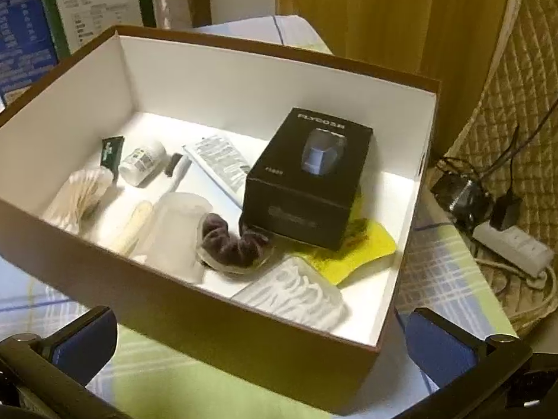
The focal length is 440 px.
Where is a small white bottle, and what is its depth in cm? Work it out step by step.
Position in the image: (143, 163)
Opposite edges: (123, 179), (162, 145)
Apparent span = √((162 − 123)² + (179 − 145)²) = 52 px
True span ≈ 5.1 cm
Distance from the camera = focal length × true span / apparent span = 440 × 5.1 / 52 = 43.2 cm
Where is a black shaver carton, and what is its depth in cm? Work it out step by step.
Position in the image: (307, 181)
Opposite edges: (254, 164), (358, 192)
Apparent span = √((358 − 254)² + (192 − 164)²) = 108 px
True span ≈ 8.0 cm
Distance from the camera = focal length × true span / apparent span = 440 × 8.0 / 108 = 32.6 cm
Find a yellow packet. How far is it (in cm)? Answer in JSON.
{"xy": [358, 255], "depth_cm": 33.7}
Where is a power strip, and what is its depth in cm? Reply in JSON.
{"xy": [515, 249], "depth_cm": 69.0}
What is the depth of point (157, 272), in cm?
22.0
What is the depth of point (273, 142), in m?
0.35
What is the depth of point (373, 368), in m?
0.30
